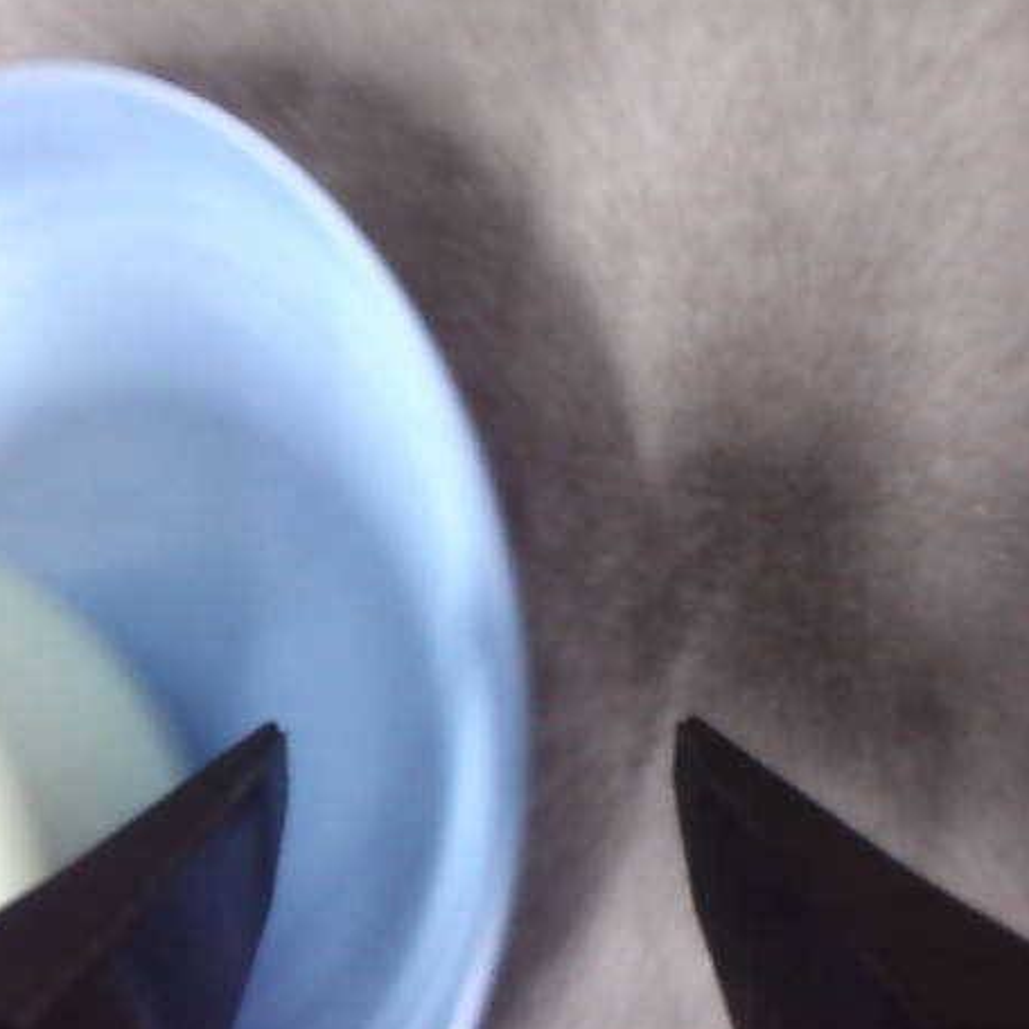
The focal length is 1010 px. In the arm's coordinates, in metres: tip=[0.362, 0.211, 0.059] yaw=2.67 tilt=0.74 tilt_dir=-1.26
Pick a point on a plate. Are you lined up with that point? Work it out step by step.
Plate: pixel (64, 328)
Where the gripper would land, going straight down: (538, 747)
Gap right in the image: about -0.096 m
Gap up in the image: about 0.070 m
Image right, in the arm's axes = (cos(yaw), sin(yaw)) = (cos(2.67), sin(2.67)) = (-0.891, 0.454)
Image up, in the arm's axes = (-sin(yaw), cos(yaw)) = (-0.454, -0.891)
Move = gap right * image right + gap up * image up = -0.096 * (-0.891, 0.454) + 0.070 * (-0.454, -0.891) = (0.054, -0.106) m
Goal = tip + move = (0.362, 0.211) + (0.054, -0.106) = (0.416, 0.105) m
Length of the move = sqrt(0.054^2 + (-0.106)^2) = 0.119 m
Lined up (within 0.02 m)? 0.119 >= 0.02, so no
